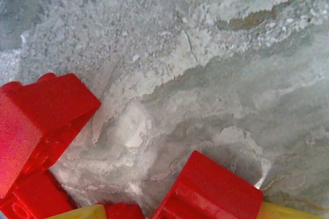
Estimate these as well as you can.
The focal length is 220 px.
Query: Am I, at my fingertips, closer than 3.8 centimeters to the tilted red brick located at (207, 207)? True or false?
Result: true
